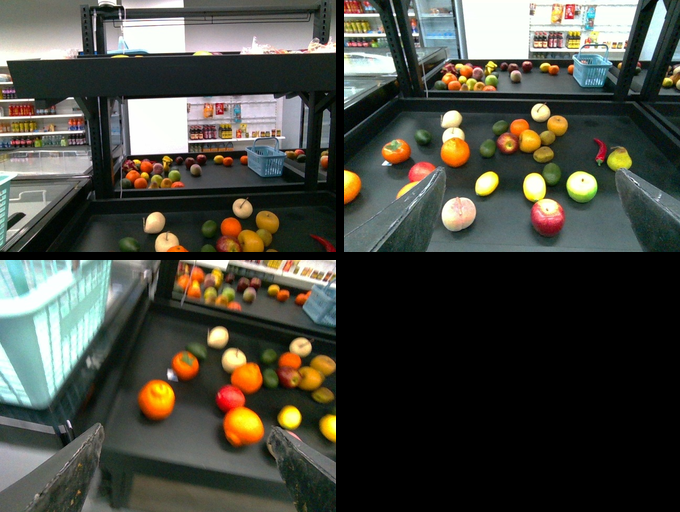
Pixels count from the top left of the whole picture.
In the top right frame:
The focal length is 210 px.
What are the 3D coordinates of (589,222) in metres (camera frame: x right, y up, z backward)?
(0.200, -0.244, -0.537)

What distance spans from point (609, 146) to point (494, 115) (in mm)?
536

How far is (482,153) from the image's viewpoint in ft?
2.444

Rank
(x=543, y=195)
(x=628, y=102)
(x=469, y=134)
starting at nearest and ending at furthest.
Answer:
(x=543, y=195) < (x=469, y=134) < (x=628, y=102)

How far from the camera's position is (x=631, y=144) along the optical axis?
0.839 metres

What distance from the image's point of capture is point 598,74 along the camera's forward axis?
1339 millimetres

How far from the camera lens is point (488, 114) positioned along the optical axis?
104.8cm

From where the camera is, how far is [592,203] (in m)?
0.585

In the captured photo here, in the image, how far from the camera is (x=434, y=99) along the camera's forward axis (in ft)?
3.396

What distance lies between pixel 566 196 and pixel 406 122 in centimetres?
78.9

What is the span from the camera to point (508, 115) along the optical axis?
1043 mm

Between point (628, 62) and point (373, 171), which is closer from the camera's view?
point (373, 171)

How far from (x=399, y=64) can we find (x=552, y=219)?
3.077 feet

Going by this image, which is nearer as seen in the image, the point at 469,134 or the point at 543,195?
the point at 543,195

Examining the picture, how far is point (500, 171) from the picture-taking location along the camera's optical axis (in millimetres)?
704

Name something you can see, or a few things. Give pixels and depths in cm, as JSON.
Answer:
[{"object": "red apple", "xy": [548, 217], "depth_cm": 48.6}, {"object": "shelf", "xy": [579, 131], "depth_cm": 91.8}, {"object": "blue basket", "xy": [592, 68], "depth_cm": 132.0}]

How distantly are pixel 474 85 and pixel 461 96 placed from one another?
19.5 cm

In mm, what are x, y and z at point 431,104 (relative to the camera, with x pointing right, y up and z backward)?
(-400, 119, -1042)
